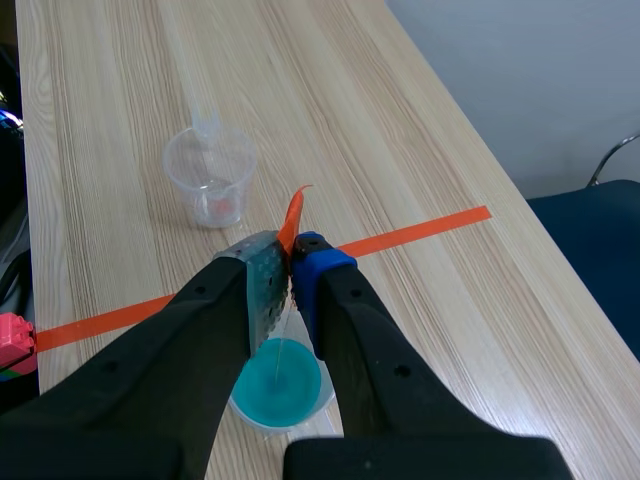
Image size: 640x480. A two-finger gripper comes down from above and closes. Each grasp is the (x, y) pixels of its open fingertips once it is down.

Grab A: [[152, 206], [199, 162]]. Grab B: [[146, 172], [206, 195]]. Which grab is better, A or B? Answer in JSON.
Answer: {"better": "A", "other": "slips"}

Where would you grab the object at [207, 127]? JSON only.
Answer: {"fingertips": [[217, 185], [259, 214]]}

